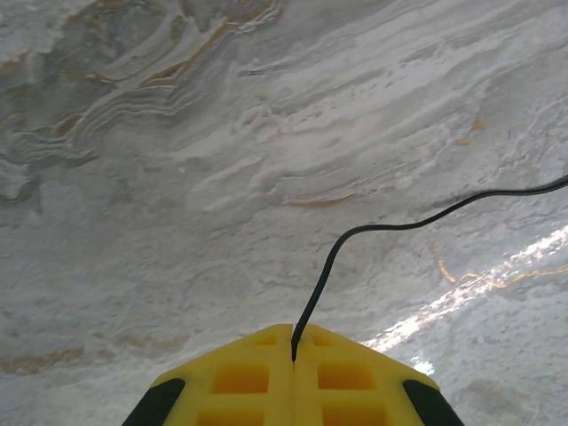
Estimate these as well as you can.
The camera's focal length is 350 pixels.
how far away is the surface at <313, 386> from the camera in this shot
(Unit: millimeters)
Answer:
Measured from the camera, the surface at <313, 386> is 62 mm away.
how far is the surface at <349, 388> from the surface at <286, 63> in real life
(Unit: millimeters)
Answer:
Straight-line distance, the surface at <286, 63> to the surface at <349, 388>: 113 mm.
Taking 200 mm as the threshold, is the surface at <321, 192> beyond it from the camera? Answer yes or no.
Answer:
no
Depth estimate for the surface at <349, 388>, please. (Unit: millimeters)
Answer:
The surface at <349, 388> has a depth from the camera of 72 mm.
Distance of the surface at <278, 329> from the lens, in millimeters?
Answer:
Looking through the camera, the surface at <278, 329> is about 86 mm away.
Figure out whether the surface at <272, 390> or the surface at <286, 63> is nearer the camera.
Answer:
From the camera's viewpoint, the closer of the surface at <286, 63> and the surface at <272, 390> is the surface at <272, 390>.
